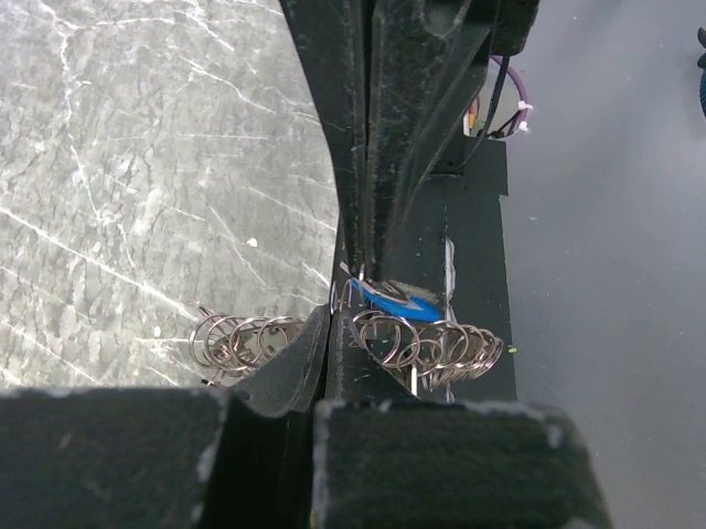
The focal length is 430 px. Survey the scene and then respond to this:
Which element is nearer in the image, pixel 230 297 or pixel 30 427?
pixel 30 427

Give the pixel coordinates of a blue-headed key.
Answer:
(404, 299)

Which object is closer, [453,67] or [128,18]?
[453,67]

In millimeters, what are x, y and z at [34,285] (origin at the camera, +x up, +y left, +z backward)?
(-16, 263, -354)

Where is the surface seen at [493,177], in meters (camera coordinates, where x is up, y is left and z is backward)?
(0.087, -0.138, -0.418)

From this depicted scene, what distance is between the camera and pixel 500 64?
0.451 meters

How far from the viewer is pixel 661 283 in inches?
15.03

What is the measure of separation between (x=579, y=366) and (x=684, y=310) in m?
0.117

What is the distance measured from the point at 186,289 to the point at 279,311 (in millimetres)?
80

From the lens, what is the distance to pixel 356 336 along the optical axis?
0.116 meters

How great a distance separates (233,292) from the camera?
1.185ft

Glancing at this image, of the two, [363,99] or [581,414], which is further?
[581,414]

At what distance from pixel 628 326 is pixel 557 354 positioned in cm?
7.1

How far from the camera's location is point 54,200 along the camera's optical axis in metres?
0.388

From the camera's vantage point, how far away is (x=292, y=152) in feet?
1.388

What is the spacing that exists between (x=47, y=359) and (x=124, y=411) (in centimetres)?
37.3

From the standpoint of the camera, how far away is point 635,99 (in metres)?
0.474

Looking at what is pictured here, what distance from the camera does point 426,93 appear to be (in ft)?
0.306
